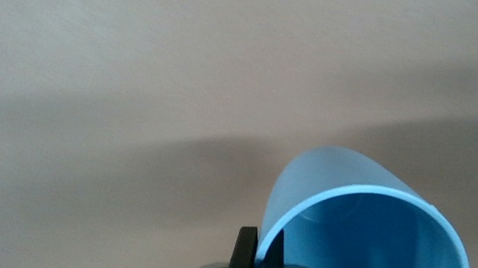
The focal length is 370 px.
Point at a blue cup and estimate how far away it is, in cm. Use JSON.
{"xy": [352, 222], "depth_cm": 23.2}
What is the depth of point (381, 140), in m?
0.346
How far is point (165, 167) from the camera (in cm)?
34.4
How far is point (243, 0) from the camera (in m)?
0.314
